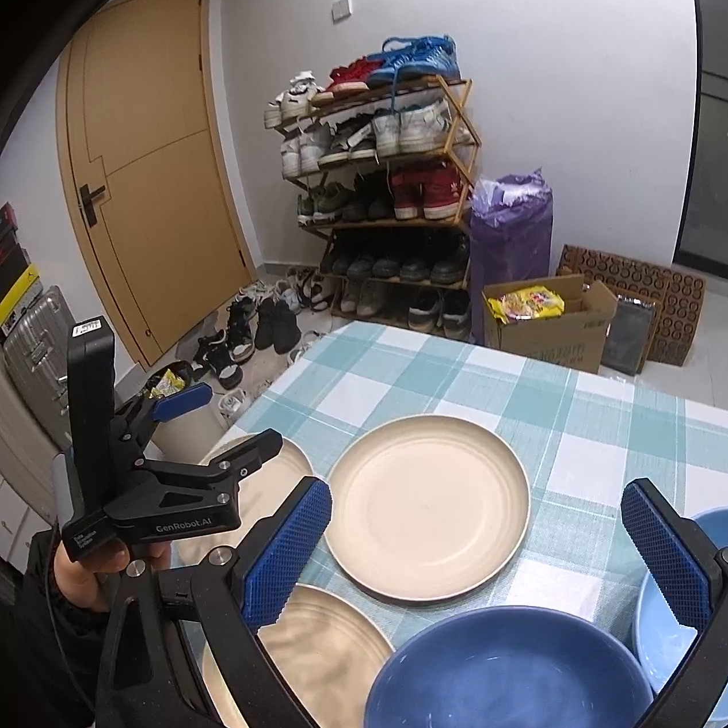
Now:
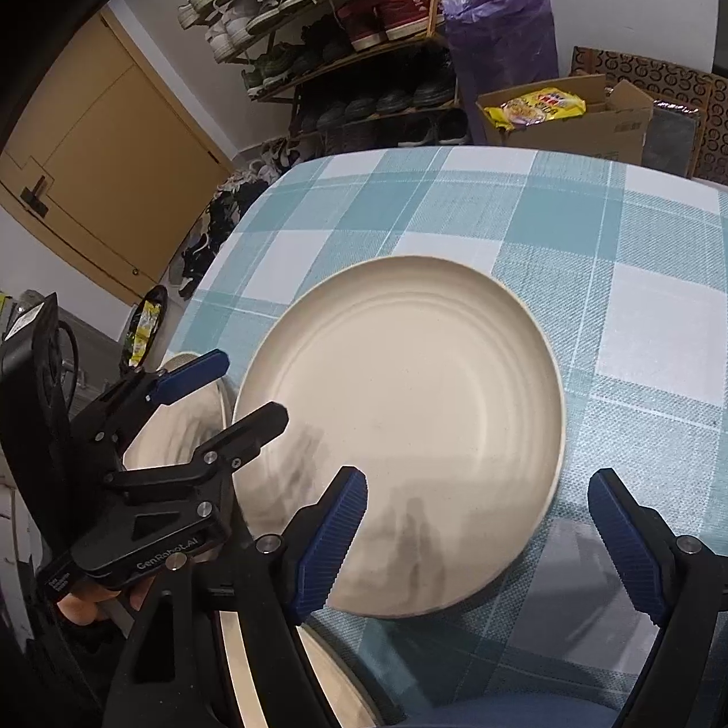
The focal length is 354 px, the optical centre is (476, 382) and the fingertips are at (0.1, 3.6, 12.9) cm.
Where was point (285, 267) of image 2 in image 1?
[354, 400]
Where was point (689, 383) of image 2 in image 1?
[599, 496]
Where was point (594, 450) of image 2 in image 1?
[543, 527]
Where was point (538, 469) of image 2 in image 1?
[513, 535]
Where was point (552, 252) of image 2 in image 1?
[528, 425]
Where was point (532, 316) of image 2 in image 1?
[517, 457]
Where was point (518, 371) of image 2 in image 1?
[507, 483]
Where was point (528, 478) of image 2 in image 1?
[509, 534]
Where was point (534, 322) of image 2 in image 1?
[518, 460]
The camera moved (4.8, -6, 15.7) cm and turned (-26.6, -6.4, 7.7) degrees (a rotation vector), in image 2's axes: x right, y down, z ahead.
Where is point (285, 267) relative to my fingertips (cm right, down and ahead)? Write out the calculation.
In image 1: (354, 400)
Lens distortion: too large to triangulate
Estimated depth ≈ 26.3 cm
Right of the camera ≈ -16.7 cm
Down from the camera ≈ -10.0 cm
Offset = (right, down, depth) − fingertips = (-16.7, -10.0, 26.3) − (0.1, 3.6, 12.9) = (-16.8, -13.6, 13.4) cm
Would closing now pinch that exact spot? no
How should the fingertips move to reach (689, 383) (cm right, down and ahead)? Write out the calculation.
In image 1: (599, 496)
Lens distortion: too large to triangulate
Estimated depth ≈ 16.6 cm
Right of the camera ≈ 11.5 cm
Down from the camera ≈ 0.0 cm
Offset = (right, down, depth) − fingertips = (11.5, 0.0, 16.6) − (0.1, 3.6, 12.9) = (11.4, -3.6, 3.7) cm
Would closing now pinch that exact spot? no
